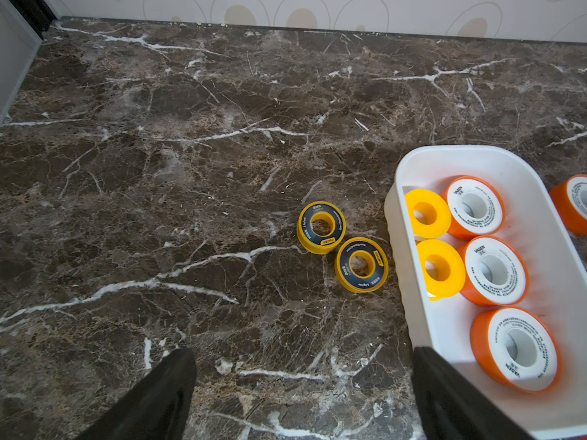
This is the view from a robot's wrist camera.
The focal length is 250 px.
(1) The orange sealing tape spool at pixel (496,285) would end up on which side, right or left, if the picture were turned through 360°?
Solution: right
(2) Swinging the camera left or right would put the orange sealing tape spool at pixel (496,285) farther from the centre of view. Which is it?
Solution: left
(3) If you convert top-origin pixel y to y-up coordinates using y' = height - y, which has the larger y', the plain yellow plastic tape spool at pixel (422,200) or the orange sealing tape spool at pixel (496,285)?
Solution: the plain yellow plastic tape spool
